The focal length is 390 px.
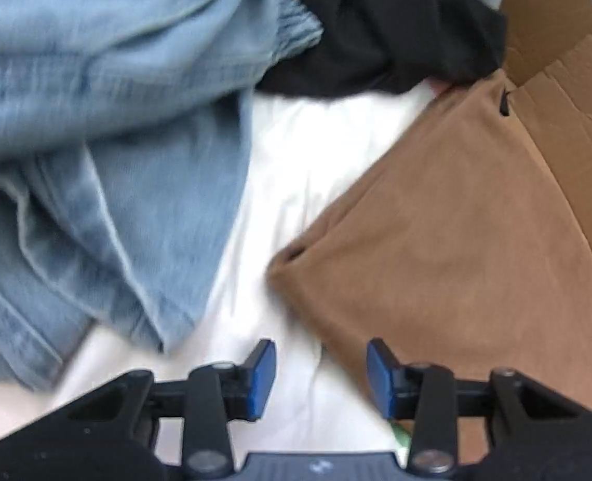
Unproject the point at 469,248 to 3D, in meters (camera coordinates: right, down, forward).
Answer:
(0.127, 0.005, 0.262)

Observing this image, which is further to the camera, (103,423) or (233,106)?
(233,106)

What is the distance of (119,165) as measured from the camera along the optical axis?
14.1 centimetres

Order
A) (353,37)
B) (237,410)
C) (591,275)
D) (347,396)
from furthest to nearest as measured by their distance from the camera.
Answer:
(591,275) > (353,37) > (347,396) > (237,410)

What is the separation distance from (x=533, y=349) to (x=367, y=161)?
0.205 metres

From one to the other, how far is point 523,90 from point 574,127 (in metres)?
0.100

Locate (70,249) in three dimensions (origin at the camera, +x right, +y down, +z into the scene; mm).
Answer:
(-91, 3, 136)

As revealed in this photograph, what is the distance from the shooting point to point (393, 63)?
24.6 centimetres

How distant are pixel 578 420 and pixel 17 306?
17.2cm

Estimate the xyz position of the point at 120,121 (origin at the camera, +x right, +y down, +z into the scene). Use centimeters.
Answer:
(-6.8, -4.6, 13.2)

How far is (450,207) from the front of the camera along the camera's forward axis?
26.3cm

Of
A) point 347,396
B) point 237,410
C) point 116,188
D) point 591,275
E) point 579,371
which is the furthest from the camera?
point 591,275

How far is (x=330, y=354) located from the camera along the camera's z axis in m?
0.191

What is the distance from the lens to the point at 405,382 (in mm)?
99

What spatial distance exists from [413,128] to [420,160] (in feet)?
0.088

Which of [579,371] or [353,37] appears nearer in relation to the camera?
[353,37]

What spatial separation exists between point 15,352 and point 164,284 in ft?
0.235

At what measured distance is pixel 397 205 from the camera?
24.0cm

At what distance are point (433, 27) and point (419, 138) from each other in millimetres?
88

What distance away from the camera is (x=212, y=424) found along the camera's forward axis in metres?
0.071

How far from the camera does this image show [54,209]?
0.411 ft

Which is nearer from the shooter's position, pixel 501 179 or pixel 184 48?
pixel 184 48

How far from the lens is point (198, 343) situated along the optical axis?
0.535 feet
